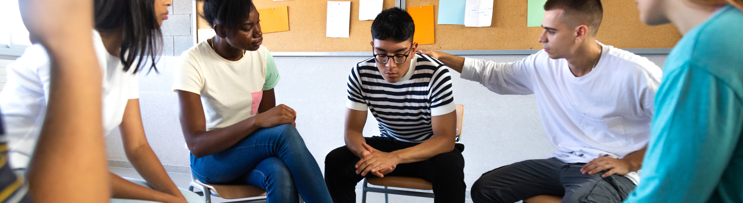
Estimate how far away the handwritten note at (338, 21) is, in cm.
259.6
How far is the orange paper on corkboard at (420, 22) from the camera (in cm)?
244.9
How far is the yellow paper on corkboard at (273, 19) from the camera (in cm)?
272.9
